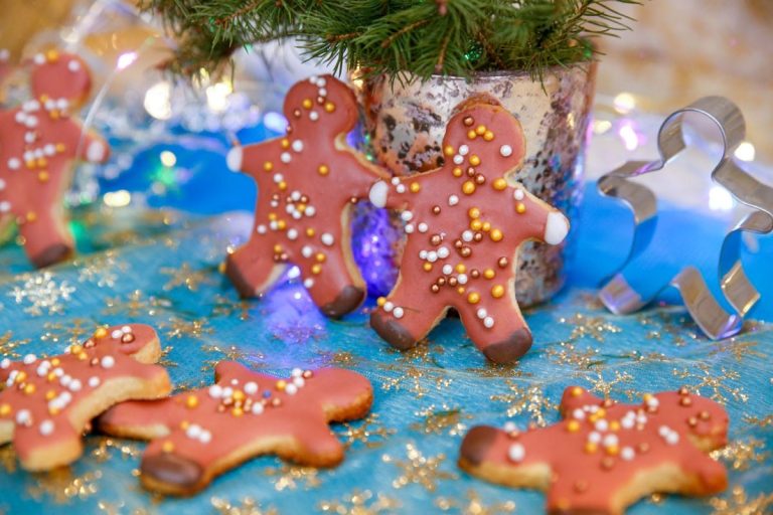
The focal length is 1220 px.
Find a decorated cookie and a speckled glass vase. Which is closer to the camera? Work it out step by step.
Decorated cookie: pixel (241, 424), depth ≈ 39.4 cm
Speckled glass vase: pixel (544, 130), depth ≈ 46.2 cm
Comparison: 39.4 < 46.2
Closer to the camera: decorated cookie
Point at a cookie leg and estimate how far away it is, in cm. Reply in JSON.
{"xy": [405, 318], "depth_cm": 45.2}
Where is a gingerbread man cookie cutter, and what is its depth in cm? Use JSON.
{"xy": [731, 243], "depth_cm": 46.7}
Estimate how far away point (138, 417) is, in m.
0.40
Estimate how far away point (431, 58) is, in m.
0.43
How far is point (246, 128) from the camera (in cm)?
61.8
